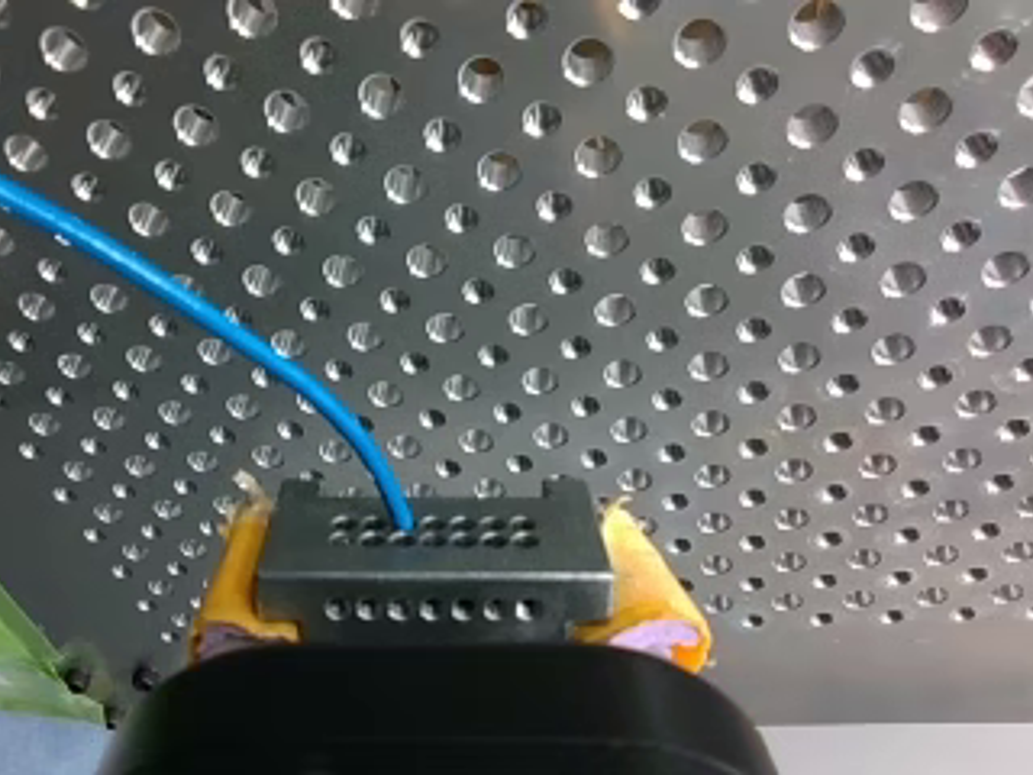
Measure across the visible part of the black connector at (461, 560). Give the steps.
Actual size ≈ 4.1 cm
Edge pixels: (259, 560), (605, 560)
Apparent size = 605 − 259 = 346 px
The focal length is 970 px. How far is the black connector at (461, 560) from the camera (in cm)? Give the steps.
Distance from the camera = focal length × actual size ÷ apparent size = 970 × 4.1 ÷ 346 = 11.5 cm
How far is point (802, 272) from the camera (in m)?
0.212
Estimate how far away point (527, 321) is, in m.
0.232
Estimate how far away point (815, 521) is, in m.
0.270
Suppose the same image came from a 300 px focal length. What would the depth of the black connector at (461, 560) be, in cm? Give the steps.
Distance from the camera = focal length × actual size ÷ apparent size = 300 × 4.1 ÷ 346 = 3.6 cm
